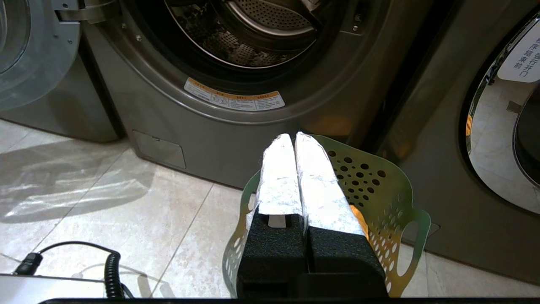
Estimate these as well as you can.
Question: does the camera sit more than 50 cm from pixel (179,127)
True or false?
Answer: True.

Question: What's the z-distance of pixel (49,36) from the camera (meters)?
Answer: Roughly 0.502 m.

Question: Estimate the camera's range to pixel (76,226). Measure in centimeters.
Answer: That's 73.5 cm.

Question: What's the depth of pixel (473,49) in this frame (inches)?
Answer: That's 15.2 in.

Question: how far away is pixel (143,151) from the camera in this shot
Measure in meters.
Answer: 0.852 m from the camera.

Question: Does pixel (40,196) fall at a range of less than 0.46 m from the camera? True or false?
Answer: False.

